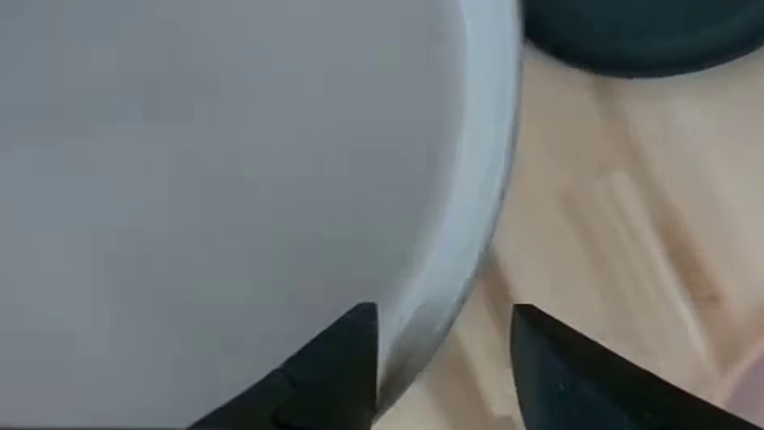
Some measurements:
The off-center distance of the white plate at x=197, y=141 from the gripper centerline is 6 cm left.
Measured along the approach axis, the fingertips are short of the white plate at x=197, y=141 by 4 cm.
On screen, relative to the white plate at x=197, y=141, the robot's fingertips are lower.
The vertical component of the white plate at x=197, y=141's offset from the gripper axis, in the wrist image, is 3 cm up.
